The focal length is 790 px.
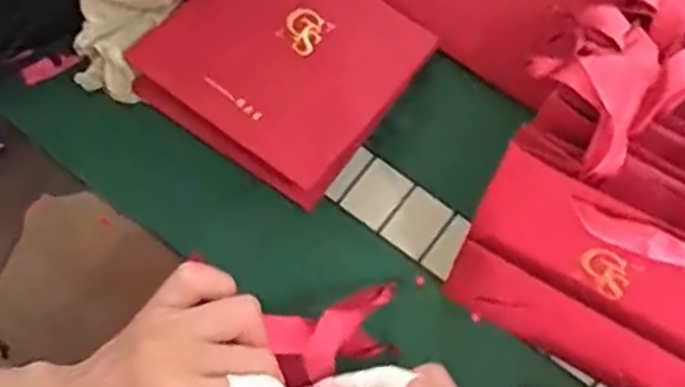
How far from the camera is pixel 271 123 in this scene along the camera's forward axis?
47.6cm

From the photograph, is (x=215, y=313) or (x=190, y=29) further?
(x=190, y=29)

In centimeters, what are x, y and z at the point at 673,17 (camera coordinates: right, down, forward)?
(15.8, -8.3, 37.9)

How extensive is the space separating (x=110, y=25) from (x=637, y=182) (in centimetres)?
32.2

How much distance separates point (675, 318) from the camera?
38.5cm

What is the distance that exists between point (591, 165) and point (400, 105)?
19.2 cm

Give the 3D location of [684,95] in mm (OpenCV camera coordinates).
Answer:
(159, -46, 368)

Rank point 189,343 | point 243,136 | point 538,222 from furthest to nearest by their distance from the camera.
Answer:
point 243,136
point 538,222
point 189,343

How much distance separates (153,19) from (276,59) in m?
0.084

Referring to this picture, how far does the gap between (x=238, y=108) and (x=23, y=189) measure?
151 mm

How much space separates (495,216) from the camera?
15.54 inches

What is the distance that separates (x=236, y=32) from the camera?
1.629 ft

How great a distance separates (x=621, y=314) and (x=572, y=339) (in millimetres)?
32

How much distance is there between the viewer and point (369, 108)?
18.89 inches

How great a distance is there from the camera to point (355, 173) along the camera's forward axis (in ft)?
1.635

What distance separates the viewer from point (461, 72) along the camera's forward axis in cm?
51.2

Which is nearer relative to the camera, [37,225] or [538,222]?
[538,222]

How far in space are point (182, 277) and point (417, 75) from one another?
22.6 centimetres

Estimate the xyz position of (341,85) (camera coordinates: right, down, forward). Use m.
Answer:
(0.000, -0.065, 0.488)

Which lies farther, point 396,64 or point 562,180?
point 396,64

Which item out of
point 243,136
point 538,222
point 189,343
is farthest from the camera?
point 243,136

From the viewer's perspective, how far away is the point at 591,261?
1.269ft

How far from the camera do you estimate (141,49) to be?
49.9cm
